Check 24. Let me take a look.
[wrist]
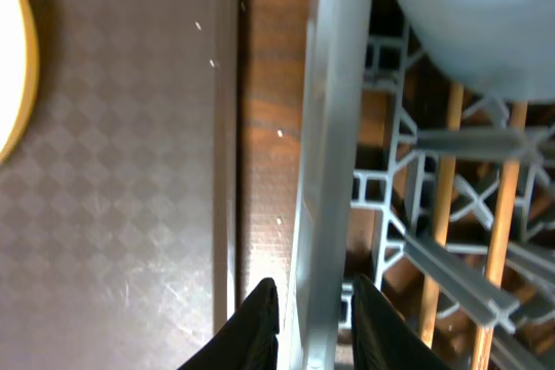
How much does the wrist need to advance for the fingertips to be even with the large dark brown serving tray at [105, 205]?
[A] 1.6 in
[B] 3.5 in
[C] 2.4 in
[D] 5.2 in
[B] 3.5 in
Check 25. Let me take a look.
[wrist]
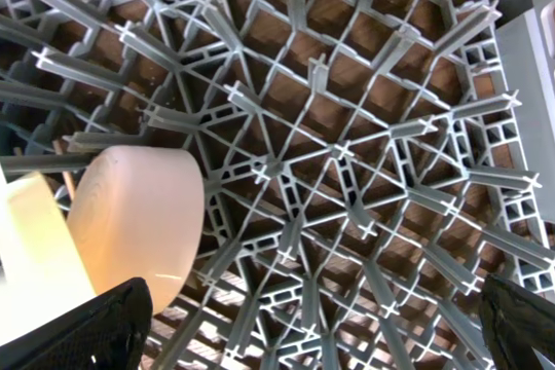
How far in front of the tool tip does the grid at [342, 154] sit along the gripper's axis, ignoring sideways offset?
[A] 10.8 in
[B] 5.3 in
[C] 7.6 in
[C] 7.6 in
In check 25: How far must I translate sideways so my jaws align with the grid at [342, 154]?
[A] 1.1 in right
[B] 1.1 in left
[A] 1.1 in right
